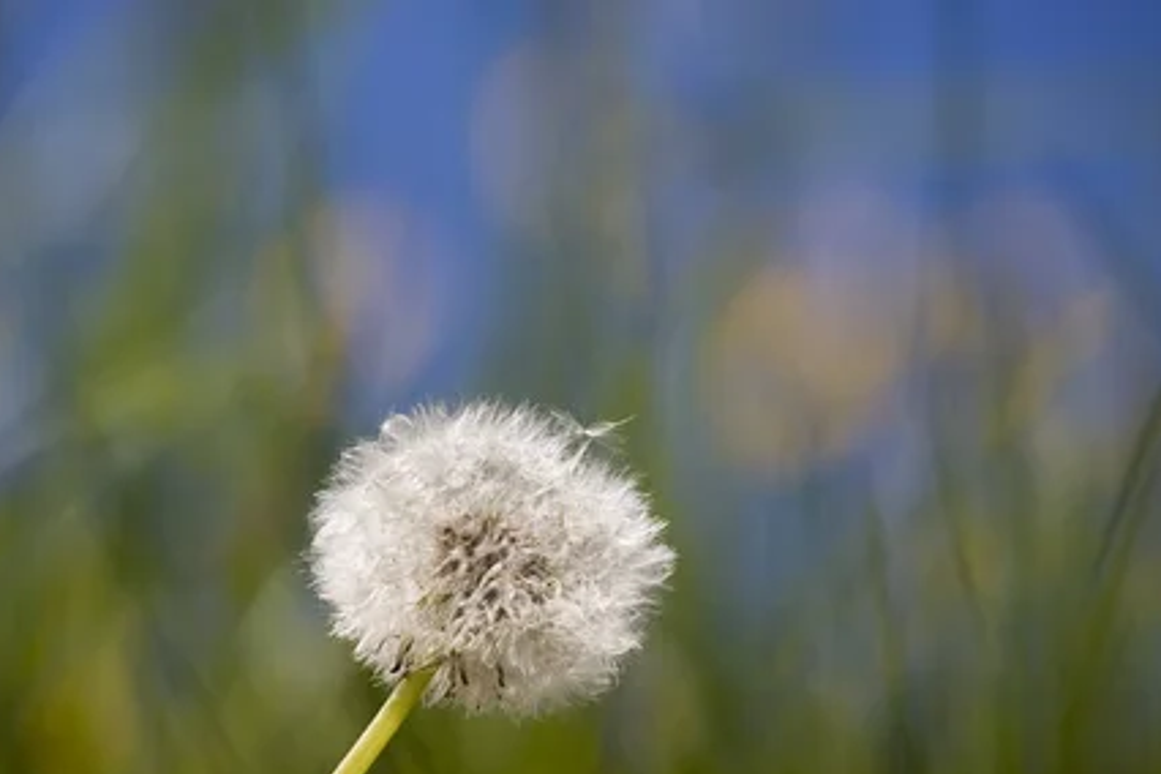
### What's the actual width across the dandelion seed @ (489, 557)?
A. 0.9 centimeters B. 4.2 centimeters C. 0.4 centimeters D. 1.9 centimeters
B

